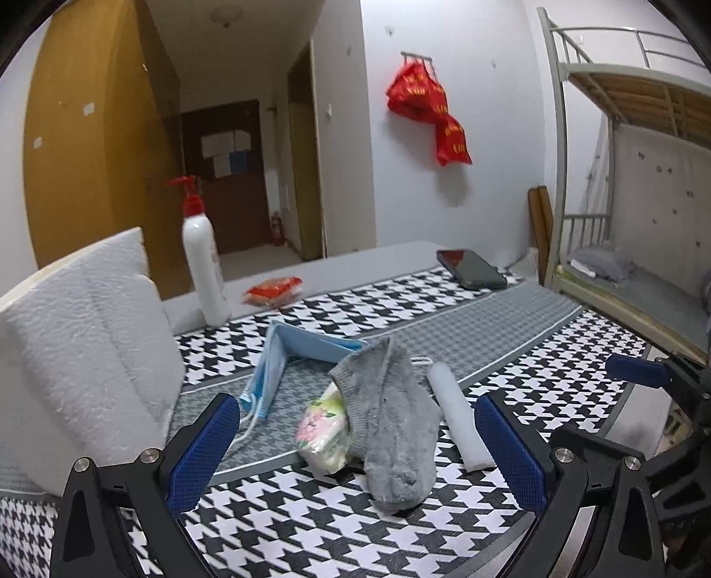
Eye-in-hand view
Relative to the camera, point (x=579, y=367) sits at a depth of 22.0 centimeters.
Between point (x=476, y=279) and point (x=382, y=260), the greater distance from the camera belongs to point (x=382, y=260).
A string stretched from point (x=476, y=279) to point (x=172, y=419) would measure 42.5 centimeters.
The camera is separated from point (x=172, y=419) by 19.9 centimeters.
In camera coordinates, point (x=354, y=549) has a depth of 10.8 centimeters.
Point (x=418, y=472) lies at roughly 13.4 centimeters from the camera.
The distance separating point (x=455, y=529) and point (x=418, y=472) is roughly 4.6 centimeters.
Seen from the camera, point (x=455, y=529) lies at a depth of 11.2 centimeters.
